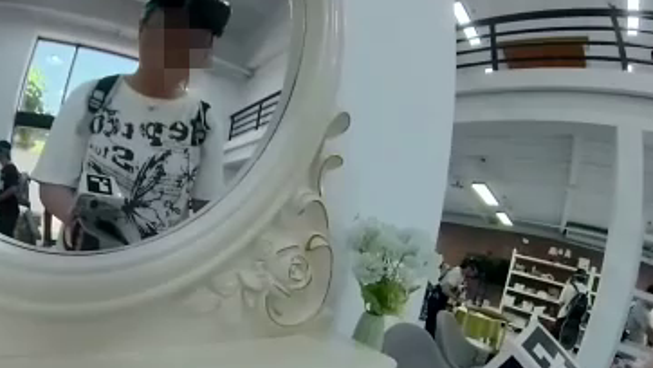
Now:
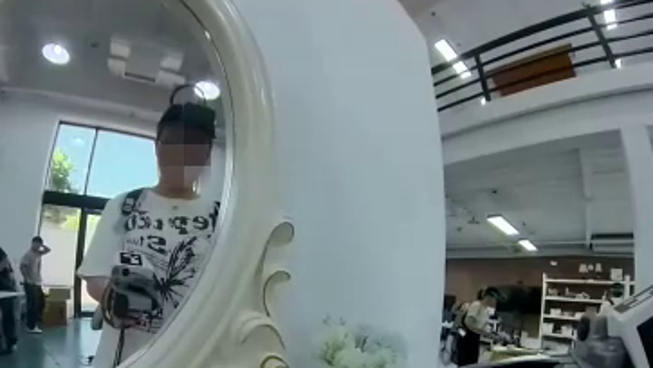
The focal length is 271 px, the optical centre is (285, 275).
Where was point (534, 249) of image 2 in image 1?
[510, 224]
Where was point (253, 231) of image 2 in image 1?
[318, 111]
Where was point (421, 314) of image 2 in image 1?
hidden
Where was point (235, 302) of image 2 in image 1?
[298, 174]
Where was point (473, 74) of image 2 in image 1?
[483, 42]
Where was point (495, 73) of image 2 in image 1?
[507, 45]
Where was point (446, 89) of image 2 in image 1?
[460, 49]
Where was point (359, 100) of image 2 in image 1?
[398, 32]
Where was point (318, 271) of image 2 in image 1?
[352, 173]
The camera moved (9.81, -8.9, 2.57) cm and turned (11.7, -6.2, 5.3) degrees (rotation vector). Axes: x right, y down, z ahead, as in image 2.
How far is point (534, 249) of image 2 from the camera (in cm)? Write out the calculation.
Same point in image 1: (510, 224)
Lens distortion: too large to triangulate
Depth by eye ≈ 370.4 cm
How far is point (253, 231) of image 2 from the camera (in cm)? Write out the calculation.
Same point in image 1: (318, 111)
Lens distortion: too large to triangulate
Depth by eye ≈ 31.3 cm
